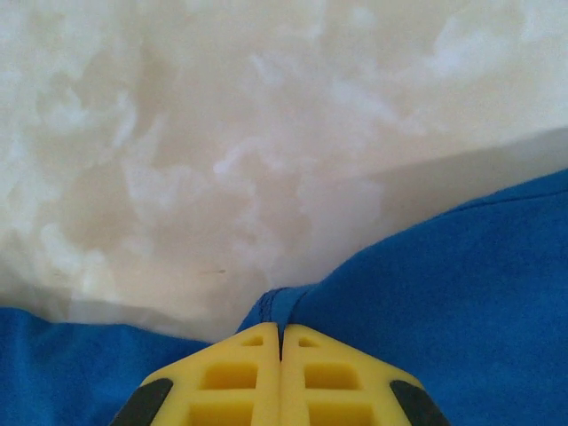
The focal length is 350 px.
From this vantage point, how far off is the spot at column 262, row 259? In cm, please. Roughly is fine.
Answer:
12 centimeters.
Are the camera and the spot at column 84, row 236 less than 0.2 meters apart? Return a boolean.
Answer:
True
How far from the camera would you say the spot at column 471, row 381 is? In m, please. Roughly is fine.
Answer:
0.10 meters.
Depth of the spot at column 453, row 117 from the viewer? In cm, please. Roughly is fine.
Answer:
10 centimeters.
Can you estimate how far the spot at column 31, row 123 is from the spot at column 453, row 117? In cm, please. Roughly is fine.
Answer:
17 centimeters.
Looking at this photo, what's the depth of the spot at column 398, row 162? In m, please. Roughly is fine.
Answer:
0.11 meters.
